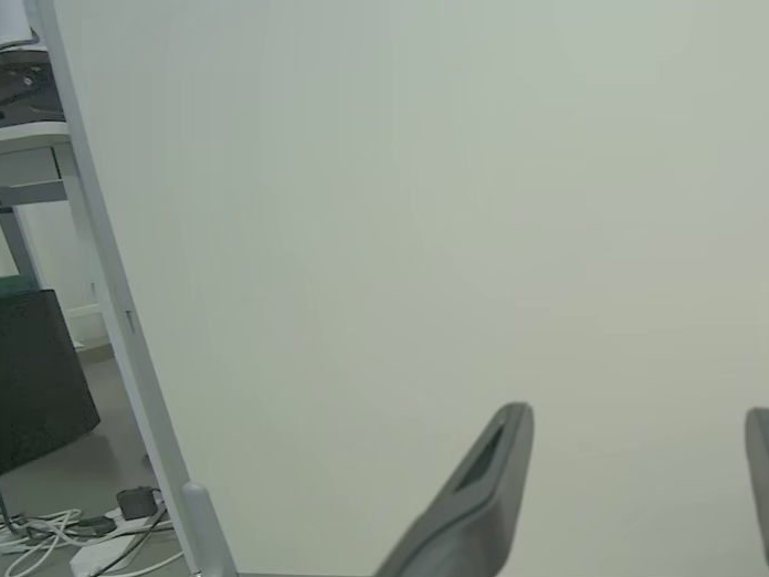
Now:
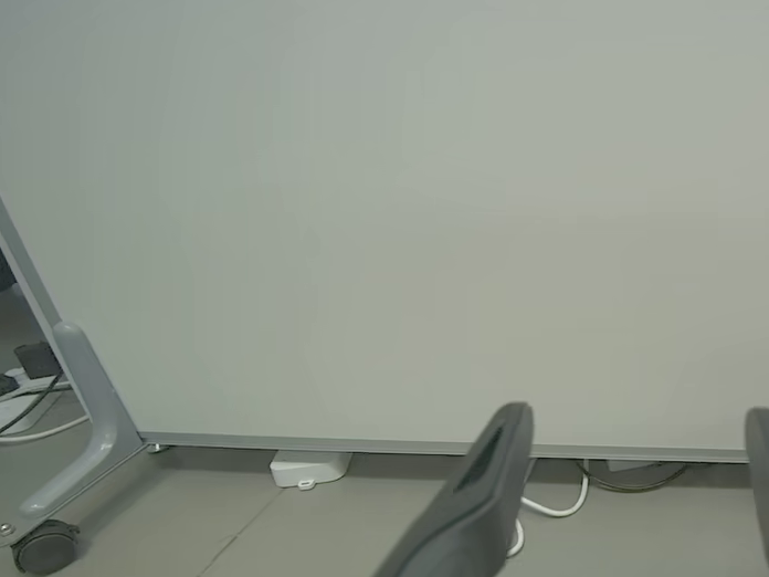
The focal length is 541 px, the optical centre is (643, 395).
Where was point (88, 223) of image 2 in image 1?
[229, 409]
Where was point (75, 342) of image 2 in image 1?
[198, 498]
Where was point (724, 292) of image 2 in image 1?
[729, 454]
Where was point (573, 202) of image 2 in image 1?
[610, 392]
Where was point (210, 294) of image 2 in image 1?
[319, 462]
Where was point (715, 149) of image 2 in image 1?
[716, 354]
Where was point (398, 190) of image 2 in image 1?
[477, 386]
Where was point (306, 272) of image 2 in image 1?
[400, 445]
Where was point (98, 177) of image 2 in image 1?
[244, 375]
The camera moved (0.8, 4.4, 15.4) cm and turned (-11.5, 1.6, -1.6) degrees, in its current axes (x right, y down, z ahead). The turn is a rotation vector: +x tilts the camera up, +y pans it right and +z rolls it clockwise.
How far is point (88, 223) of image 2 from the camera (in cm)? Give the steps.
Same point in image 1: (229, 409)
Lens distortion: too large to triangulate
Depth ≈ 56.5 cm
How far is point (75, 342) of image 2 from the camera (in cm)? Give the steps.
Same point in image 1: (198, 498)
Lens distortion: too large to triangulate
Depth ≈ 64.2 cm
